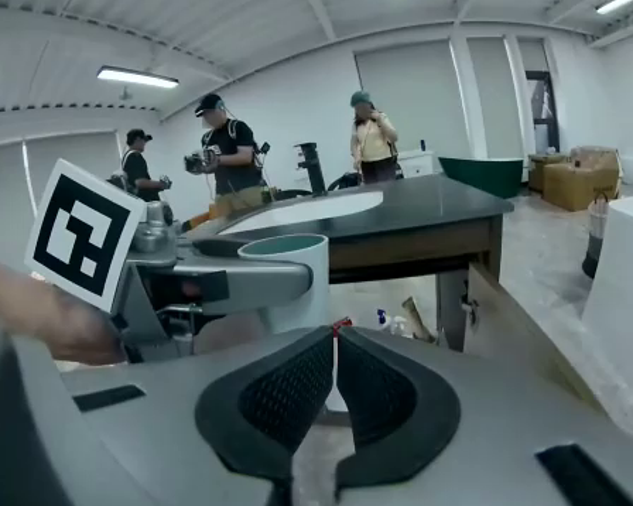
If I'm looking through this camera, how far away is the surface at (486, 41) in meters?
1.71 metres
If I'm looking through this camera, how far away is the surface at (527, 112) in meters?
1.98 metres
If I'm looking through this camera, how far away is the surface at (246, 47) in meters?
2.23 metres
If I'm looking through this camera, how far away is the surface at (522, 156) in meters?
2.37 metres
If I'm looking through this camera, how far away is the surface at (181, 173) in meters?
3.87 metres
If I'm looking through this camera, how far away is the surface at (500, 108) in meters?
2.15 metres
